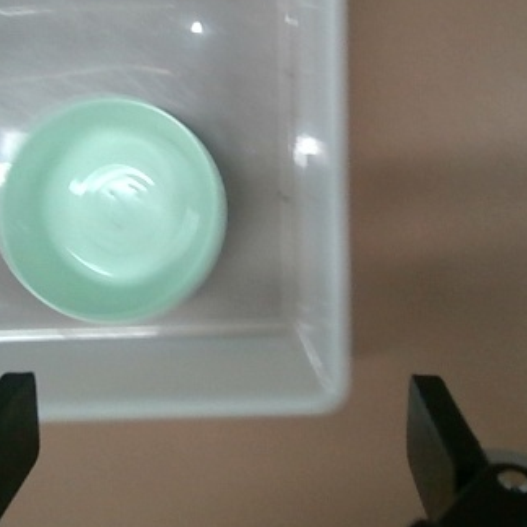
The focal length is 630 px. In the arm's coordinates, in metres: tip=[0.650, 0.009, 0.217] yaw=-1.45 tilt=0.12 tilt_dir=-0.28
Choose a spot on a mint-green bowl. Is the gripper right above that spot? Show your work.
Mint-green bowl: pixel (111, 199)
Spot straight below the gripper: (229, 286)
Offset right in the image ≈ -0.069 m
Offset up in the image ≈ 0.055 m
Image right, in the arm's axes = (cos(yaw), sin(yaw)) = (cos(-1.45), sin(-1.45)) = (0.121, -0.993)
Image up, in the arm's axes = (-sin(yaw), cos(yaw)) = (0.993, 0.121)
Move = offset right * image right + offset up * image up = -0.069 * (0.121, -0.993) + 0.055 * (0.993, 0.121) = (0.046, 0.075) m
New position = tip + move = (0.650, 0.009) + (0.046, 0.075) = (0.696, 0.084) m
Distance to move = sqrt(0.046^2 + 0.075^2) = 0.088 m
Lined up (within 0.02 m)? 0.088 >= 0.02, so no
